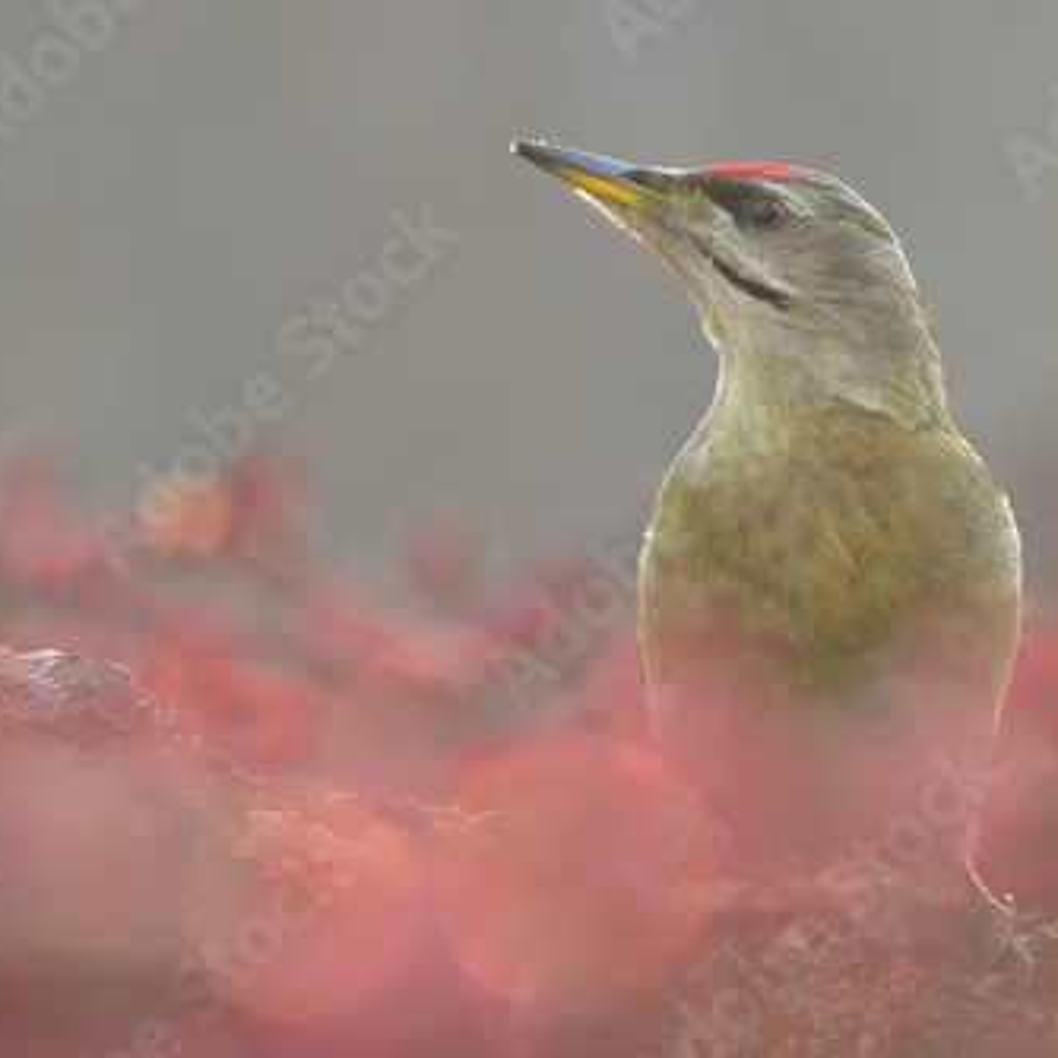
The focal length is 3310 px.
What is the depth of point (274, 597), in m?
0.75
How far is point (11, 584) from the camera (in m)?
0.72
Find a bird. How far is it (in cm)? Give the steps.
Position in the image: (815, 533)
Endpoints: (745, 166), (885, 869)
Apparent size = sqrt((885 - 745)^2 + (869 - 166)^2) = 717 px
True size: about 17.0 cm
Distance from the camera = focal length * true size / apparent size = 3310 * 17.0 / 717 = 78.5 cm
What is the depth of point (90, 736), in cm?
62.9
